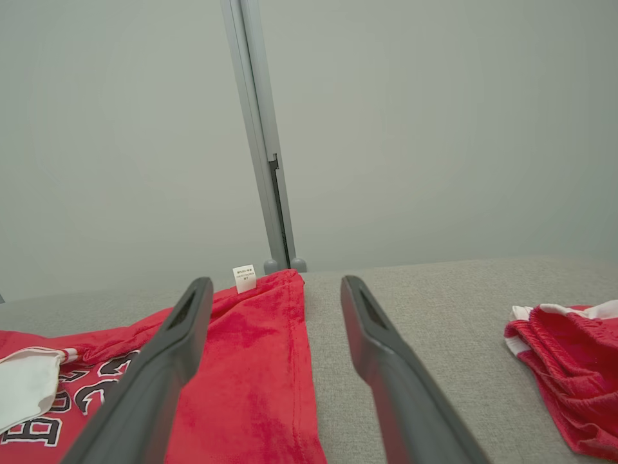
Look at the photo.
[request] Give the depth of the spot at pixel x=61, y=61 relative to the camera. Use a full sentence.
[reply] From the lens, the spot at pixel x=61, y=61 is about 26.8 inches away.
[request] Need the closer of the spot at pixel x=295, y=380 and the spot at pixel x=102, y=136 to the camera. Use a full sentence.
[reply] Between the spot at pixel x=295, y=380 and the spot at pixel x=102, y=136, the lens is nearest to the spot at pixel x=295, y=380.
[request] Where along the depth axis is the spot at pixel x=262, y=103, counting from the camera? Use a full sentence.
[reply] In this image, the depth of the spot at pixel x=262, y=103 is roughly 27.8 inches.
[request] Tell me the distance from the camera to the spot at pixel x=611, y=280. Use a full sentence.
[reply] Relative to the camera, the spot at pixel x=611, y=280 sits at a depth of 14.7 inches.
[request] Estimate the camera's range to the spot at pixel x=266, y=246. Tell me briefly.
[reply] The spot at pixel x=266, y=246 sits 32.1 inches from the camera.
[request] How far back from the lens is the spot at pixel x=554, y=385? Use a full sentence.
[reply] In this image, the depth of the spot at pixel x=554, y=385 is roughly 9.3 inches.
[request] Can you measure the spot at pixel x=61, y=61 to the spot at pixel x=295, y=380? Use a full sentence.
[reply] The estimated distance from the spot at pixel x=295, y=380 to the spot at pixel x=61, y=61 is 34.3 inches.
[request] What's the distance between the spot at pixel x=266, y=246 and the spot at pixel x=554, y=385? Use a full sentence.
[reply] distance from the spot at pixel x=266, y=246 to the spot at pixel x=554, y=385 is roughly 25.6 inches
